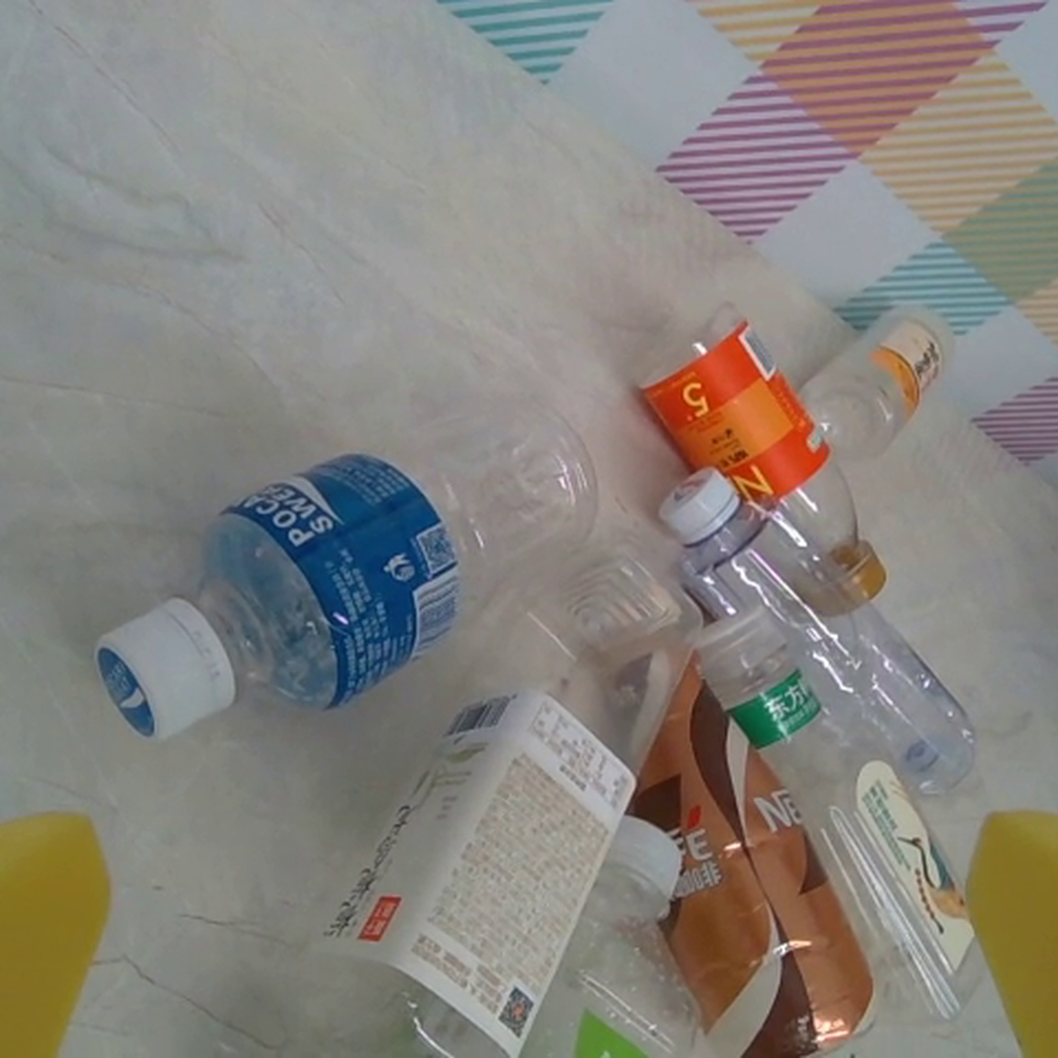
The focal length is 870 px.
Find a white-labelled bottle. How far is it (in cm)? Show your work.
Pixel: (867, 391)
Opposite edges: (853, 346), (914, 414)
Size in the image = √((914 - 853)² + (414 - 346)²) = 91 px
Physical size ≈ 5.2 cm
Distance from the camera = focal length · physical size / size in the image = 870 · 5.2 / 91 = 49.7 cm
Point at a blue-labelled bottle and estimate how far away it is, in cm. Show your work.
Pixel: (358, 560)
Opposite edges: (291, 477), (403, 664)
Size in the image = √((403 - 291)² + (664 - 477)²) = 218 px
Physical size ≈ 6.0 cm
Distance from the camera = focal length · physical size / size in the image = 870 · 6.0 / 218 = 23.9 cm
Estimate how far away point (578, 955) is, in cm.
22.8
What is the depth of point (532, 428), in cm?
37.7
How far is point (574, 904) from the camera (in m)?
0.22
